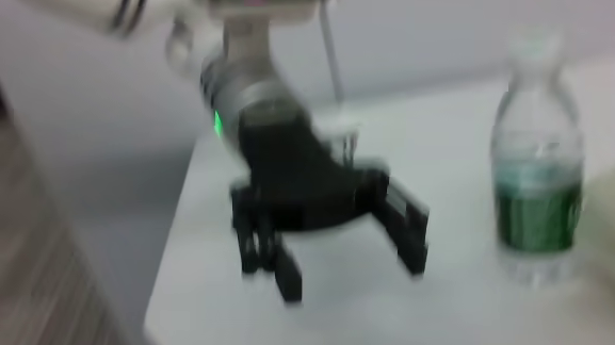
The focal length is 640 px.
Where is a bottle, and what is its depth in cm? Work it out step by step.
Pixel: (537, 138)
Edge pixels: (537, 34), (537, 285)
Size in pixels = 285 - 34 = 251 px
Physical size: about 17.8 cm
Depth = focal length * physical size / size in pixels = 640 * 17.8 / 251 = 45.4 cm
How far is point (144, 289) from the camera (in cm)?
98.3
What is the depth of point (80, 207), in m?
0.906
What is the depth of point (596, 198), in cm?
46.1
